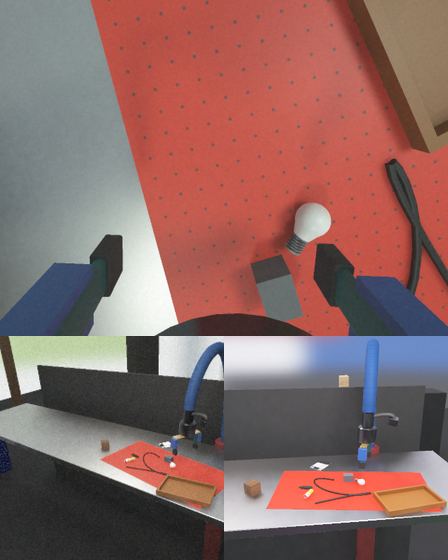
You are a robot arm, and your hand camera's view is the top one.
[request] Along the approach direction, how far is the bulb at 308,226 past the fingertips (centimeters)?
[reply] 3.7 centimetres from the fingertips.
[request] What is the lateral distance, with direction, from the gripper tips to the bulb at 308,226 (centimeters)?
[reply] Close to 6.0 centimetres to the right.
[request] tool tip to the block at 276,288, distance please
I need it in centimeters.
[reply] 6.8 centimetres.
